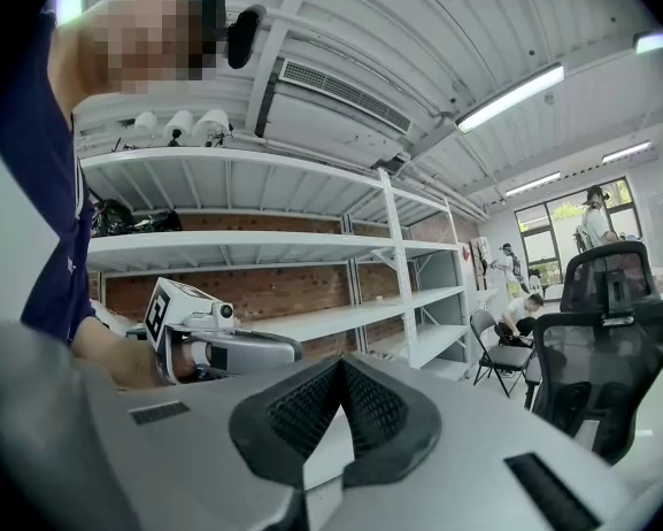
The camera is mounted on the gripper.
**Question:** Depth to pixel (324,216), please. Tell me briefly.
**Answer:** Approximately 152.1 centimeters.

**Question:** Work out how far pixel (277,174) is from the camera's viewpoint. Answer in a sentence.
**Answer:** That's 88.8 centimeters.

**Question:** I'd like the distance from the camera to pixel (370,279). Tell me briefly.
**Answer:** Estimated at 174.0 centimeters.

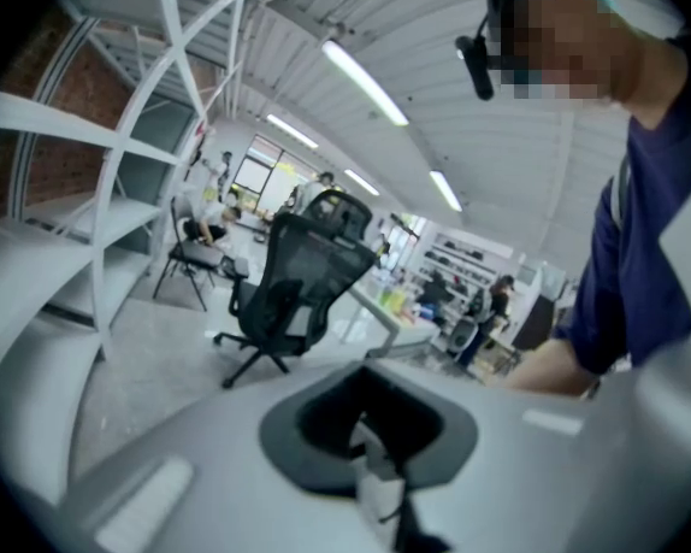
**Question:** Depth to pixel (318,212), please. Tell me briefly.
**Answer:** Approximately 68.4 centimeters.

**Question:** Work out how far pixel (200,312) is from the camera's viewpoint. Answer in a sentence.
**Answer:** That's 121.2 centimeters.

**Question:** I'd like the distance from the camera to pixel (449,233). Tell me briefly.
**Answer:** Estimated at 395.3 centimeters.

